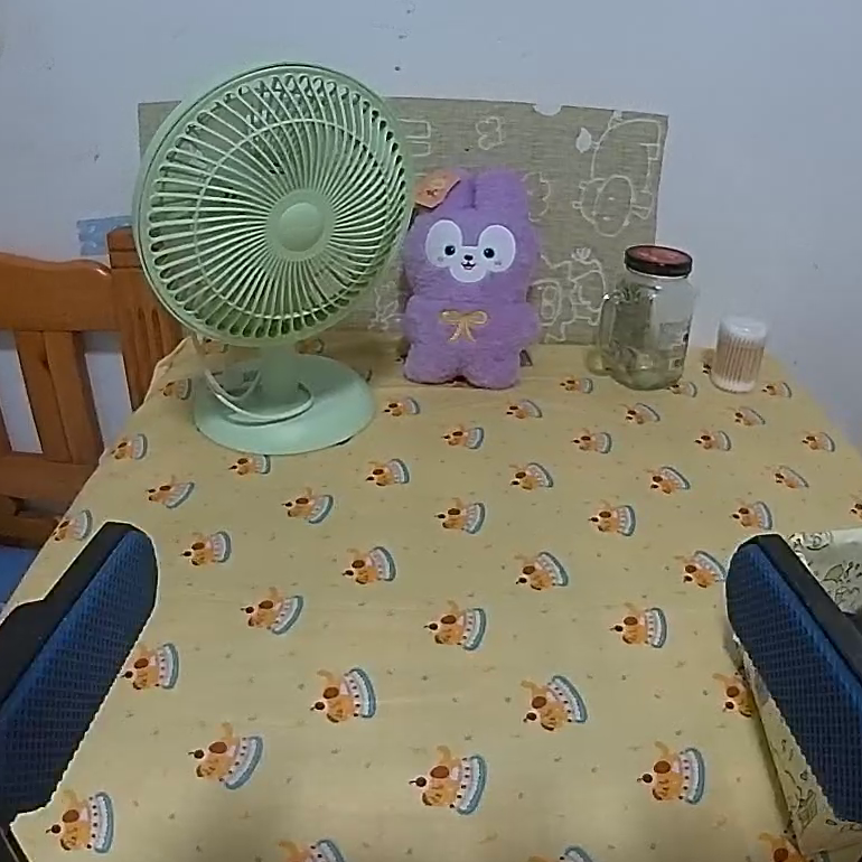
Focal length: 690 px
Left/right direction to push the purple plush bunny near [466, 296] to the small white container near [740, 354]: right.
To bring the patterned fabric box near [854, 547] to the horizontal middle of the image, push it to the left.
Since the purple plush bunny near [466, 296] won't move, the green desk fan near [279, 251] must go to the right in the image to meet it.
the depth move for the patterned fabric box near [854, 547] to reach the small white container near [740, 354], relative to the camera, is farther
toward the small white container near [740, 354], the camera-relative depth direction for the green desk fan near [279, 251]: farther
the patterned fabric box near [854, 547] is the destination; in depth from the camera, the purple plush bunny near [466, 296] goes closer
